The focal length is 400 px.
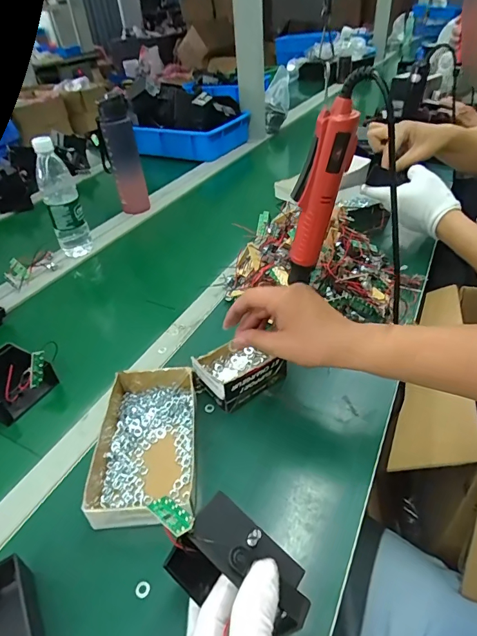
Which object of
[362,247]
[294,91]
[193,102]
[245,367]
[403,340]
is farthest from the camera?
[294,91]

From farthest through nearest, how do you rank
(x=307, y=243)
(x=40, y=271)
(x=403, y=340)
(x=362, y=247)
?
(x=40, y=271) → (x=362, y=247) → (x=307, y=243) → (x=403, y=340)

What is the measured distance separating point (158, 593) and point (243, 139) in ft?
4.42

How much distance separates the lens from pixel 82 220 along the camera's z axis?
0.79 m

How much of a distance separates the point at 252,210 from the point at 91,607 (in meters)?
1.33

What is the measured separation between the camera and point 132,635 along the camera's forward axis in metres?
0.33

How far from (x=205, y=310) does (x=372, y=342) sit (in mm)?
322

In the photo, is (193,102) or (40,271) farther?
(193,102)

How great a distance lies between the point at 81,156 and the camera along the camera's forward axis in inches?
48.72

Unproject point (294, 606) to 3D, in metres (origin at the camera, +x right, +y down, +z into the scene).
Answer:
(0.035, 0.182, 0.252)

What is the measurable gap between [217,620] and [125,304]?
85.8cm

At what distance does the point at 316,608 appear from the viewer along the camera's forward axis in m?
0.33

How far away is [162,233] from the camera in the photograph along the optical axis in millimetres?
1263

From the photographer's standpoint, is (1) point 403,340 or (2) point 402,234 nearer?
(1) point 403,340

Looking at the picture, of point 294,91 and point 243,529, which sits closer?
point 243,529

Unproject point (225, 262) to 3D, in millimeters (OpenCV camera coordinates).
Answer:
(-47, -199, 1423)

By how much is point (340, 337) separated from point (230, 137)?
1092mm

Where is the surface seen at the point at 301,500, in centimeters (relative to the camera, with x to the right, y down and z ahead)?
(6.4, 18.4, 40.3)

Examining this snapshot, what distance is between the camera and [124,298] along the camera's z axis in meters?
1.04

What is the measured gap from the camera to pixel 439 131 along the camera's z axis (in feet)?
2.48

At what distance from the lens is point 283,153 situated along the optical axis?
152.7 cm

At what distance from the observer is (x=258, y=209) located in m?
1.50

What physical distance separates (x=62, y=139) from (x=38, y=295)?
0.73m
